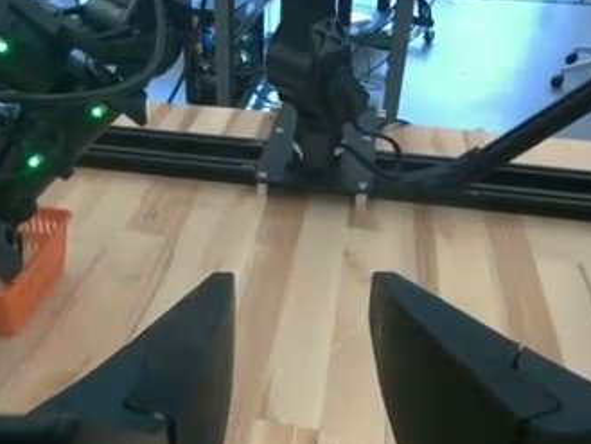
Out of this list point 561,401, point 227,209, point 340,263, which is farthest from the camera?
point 227,209

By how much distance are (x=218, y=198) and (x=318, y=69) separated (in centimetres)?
17.8

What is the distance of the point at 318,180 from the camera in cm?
62.7

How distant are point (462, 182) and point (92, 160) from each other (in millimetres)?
421

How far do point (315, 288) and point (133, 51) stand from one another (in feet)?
0.83

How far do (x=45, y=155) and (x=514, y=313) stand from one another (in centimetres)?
39.8

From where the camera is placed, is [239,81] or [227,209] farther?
[239,81]

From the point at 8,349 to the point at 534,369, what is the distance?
1.522ft

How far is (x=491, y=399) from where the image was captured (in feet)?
0.22

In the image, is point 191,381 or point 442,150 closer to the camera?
point 191,381

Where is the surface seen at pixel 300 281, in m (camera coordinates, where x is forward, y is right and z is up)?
(0.528, 0.004, -0.053)

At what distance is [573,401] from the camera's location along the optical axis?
0.208 feet

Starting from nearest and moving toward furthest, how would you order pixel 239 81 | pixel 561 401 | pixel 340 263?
pixel 561 401 < pixel 340 263 < pixel 239 81

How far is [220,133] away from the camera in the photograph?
740mm

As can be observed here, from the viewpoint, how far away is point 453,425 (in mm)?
75

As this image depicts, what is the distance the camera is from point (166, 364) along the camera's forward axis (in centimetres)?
6.8

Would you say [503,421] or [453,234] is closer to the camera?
[503,421]

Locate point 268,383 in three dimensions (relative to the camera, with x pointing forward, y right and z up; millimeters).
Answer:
(436, -21, -119)

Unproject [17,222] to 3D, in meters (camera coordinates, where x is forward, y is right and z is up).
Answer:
(0.429, -0.212, 0.000)

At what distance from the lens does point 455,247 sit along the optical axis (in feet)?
1.89

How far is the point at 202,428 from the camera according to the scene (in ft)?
0.23

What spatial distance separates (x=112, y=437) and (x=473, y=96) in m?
3.04

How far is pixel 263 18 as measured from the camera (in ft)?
8.76
